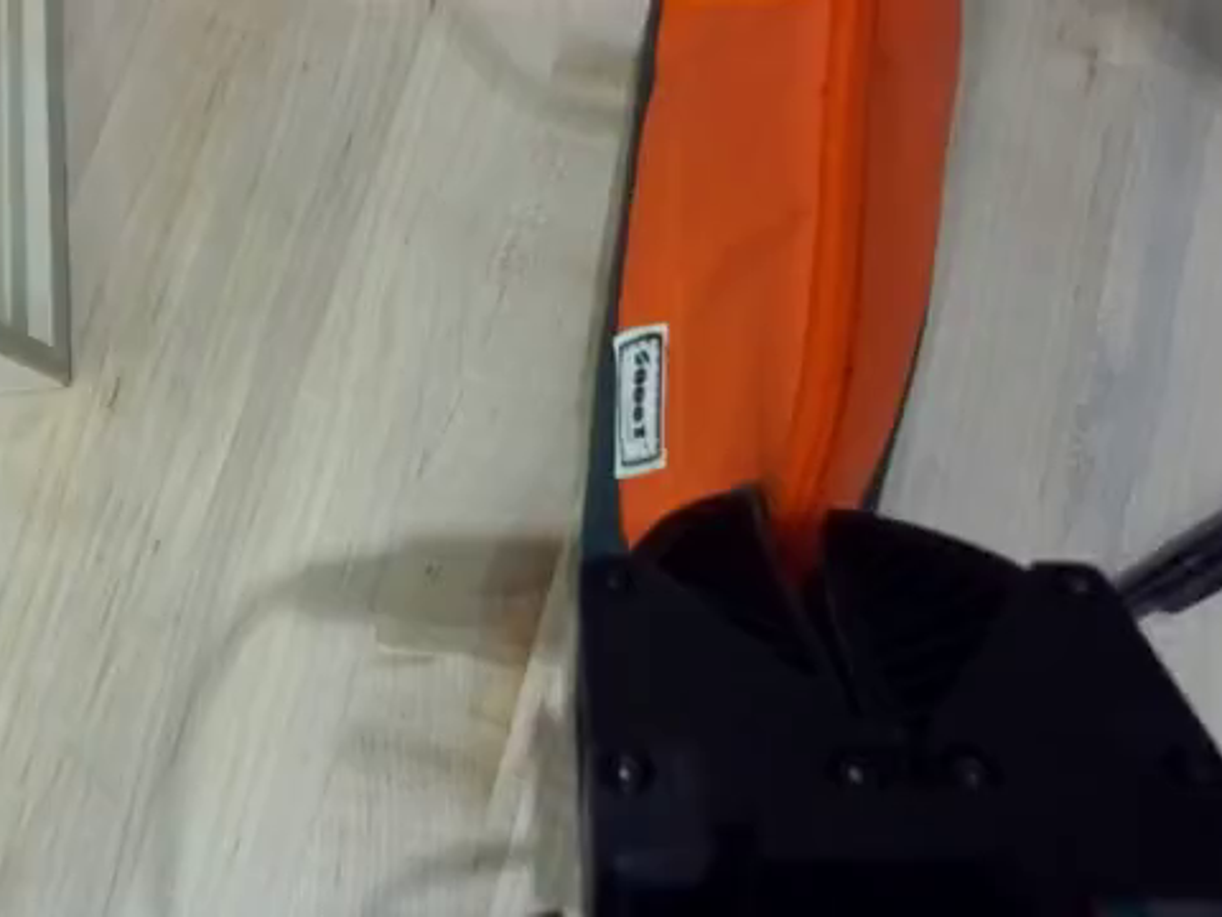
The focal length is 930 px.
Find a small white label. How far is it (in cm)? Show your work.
Position in the image: (645, 342)
Edge pixels: (640, 329), (640, 475)
Span in pixels = 475 - 329 = 146 px
Physical span ≈ 3.7 cm
Depth = focal length × physical span / span in pixels = 930 × 3.7 / 146 = 23.6 cm
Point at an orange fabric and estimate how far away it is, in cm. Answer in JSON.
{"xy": [790, 156], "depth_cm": 20.6}
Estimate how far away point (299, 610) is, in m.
0.273
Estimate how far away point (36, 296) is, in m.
0.284
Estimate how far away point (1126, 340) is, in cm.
28.1
